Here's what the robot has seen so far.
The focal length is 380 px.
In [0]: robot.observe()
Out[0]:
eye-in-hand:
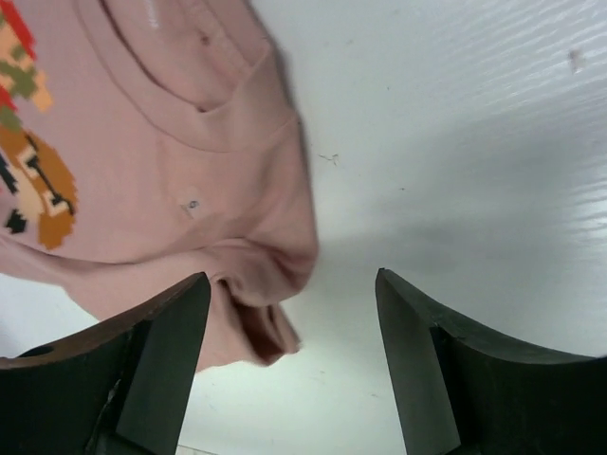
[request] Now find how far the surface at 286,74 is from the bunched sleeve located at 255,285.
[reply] 10.6 cm
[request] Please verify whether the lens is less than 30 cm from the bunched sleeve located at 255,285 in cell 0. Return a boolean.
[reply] true
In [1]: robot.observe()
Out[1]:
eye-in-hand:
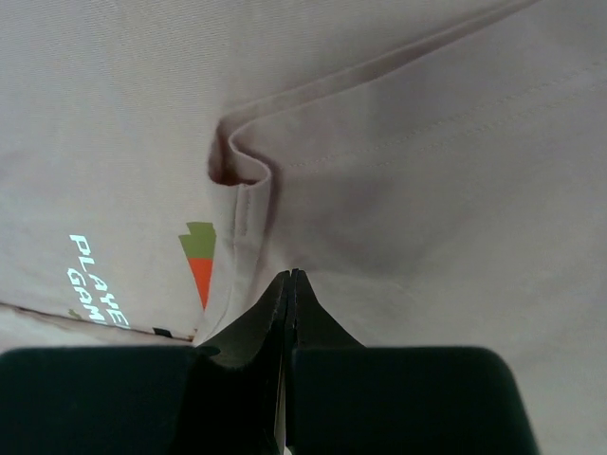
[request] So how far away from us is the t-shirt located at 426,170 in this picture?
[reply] 12.2 cm
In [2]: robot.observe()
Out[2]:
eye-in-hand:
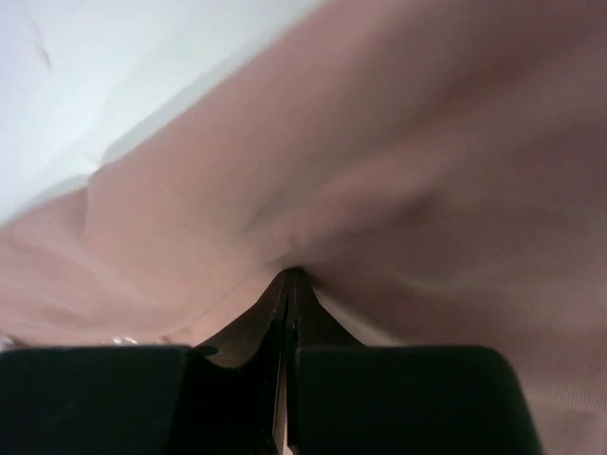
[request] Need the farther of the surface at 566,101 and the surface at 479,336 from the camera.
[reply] the surface at 479,336
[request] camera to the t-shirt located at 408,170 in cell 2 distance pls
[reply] 10.9 cm
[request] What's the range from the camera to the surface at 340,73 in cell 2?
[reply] 10.5 cm
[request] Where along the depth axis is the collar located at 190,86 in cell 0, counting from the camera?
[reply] 19.3 cm
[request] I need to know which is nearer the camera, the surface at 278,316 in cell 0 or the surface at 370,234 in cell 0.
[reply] the surface at 370,234 in cell 0
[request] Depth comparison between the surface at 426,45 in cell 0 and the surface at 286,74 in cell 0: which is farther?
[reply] the surface at 286,74 in cell 0
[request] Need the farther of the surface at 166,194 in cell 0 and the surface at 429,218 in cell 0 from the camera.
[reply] the surface at 166,194 in cell 0
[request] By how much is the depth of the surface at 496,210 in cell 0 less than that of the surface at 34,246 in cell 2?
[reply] 9.7 cm
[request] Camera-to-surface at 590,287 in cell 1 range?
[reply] 12.1 cm
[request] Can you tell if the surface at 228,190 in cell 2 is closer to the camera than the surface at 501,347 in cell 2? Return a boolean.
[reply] false
